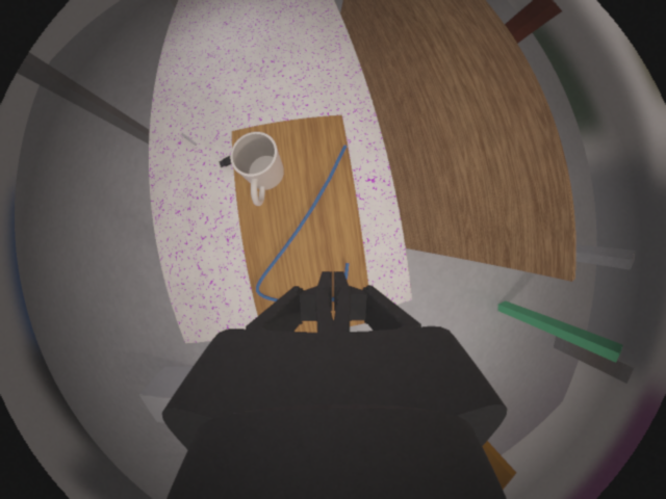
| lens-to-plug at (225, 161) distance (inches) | 14.7 |
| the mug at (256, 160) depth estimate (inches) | 15.2 |
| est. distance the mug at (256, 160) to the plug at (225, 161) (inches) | 2.4 |
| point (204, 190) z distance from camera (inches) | 15.0 |
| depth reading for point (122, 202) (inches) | 44.7 |
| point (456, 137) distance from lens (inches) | 22.8 |
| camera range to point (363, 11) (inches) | 29.3 |
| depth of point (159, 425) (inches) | 50.7 |
